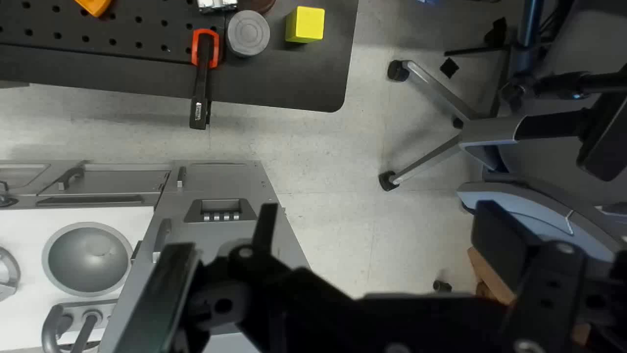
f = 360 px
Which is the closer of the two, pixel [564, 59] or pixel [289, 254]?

pixel [289, 254]

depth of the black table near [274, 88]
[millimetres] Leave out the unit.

440

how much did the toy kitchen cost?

Can't tell from a photo.

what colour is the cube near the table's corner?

The cube is yellow.

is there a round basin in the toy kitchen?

Yes, there's a round grey basin set into its white top.

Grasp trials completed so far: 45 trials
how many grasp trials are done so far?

45 trials are done so far.

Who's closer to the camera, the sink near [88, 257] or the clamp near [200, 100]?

clamp

